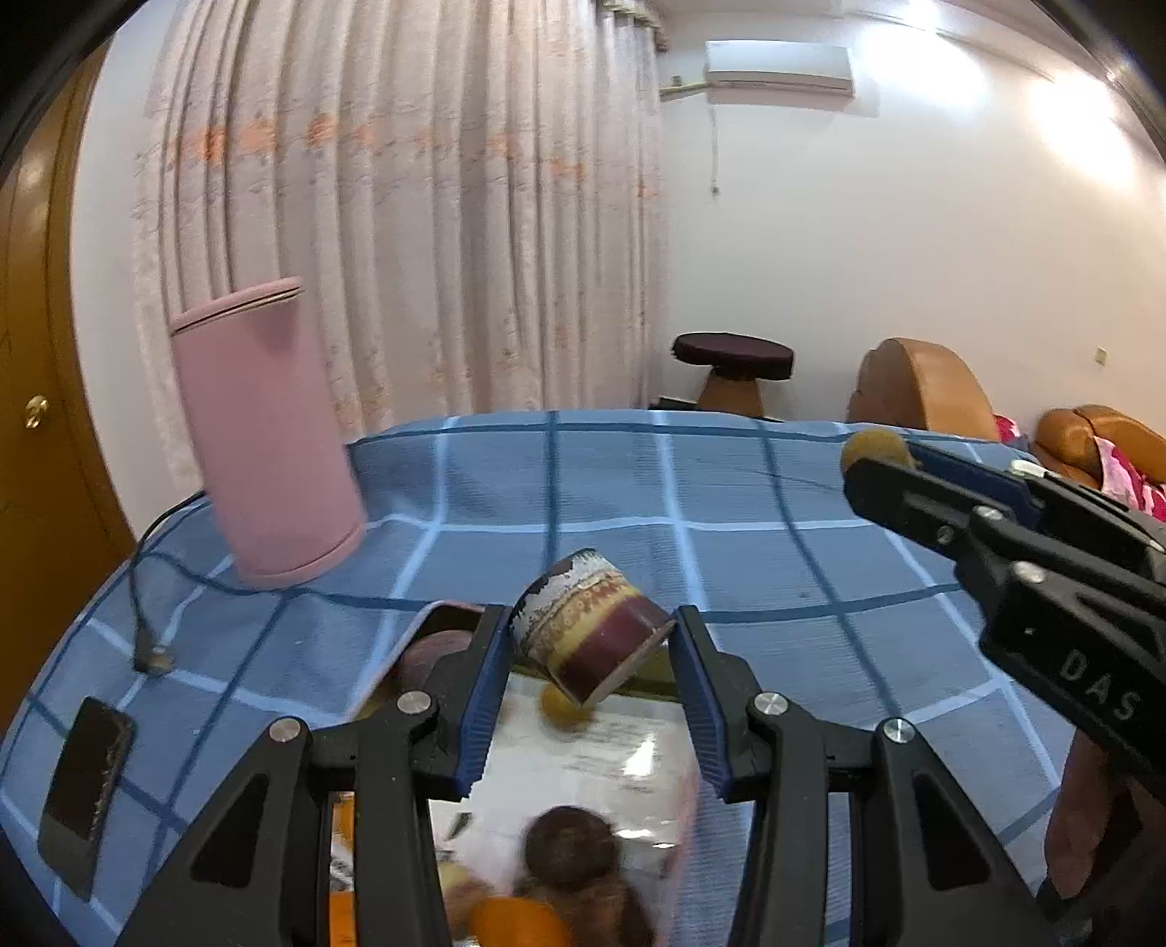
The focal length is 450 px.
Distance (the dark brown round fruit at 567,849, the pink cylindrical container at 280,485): 29.9 centimeters
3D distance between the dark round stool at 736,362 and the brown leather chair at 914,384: 93.2 centimeters
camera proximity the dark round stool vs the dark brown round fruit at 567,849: the dark brown round fruit
